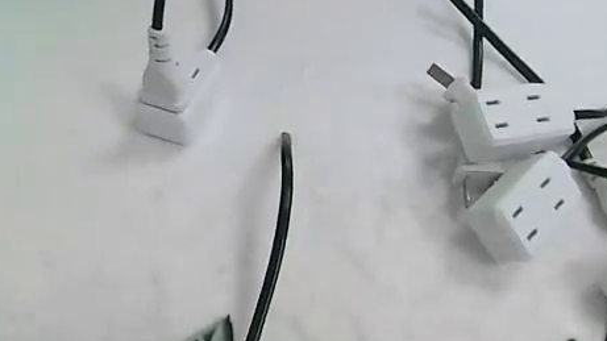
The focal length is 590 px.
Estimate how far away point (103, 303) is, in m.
0.26
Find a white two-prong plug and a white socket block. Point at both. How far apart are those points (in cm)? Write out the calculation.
White two-prong plug: pixel (178, 98), depth ~ 28.1 cm
White socket block: pixel (511, 123), depth ~ 26.3 cm
Difference in the image plane ~ 15.0 cm
Depth difference = 28.1 - 26.3 = 1.8 cm
Straight-line distance = sqrt(difference in the image plane**2 + depth difference**2) = sqrt(15.0**2 + 1.8**2) = 15.1 cm
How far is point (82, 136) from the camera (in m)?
0.30
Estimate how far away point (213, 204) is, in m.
0.28
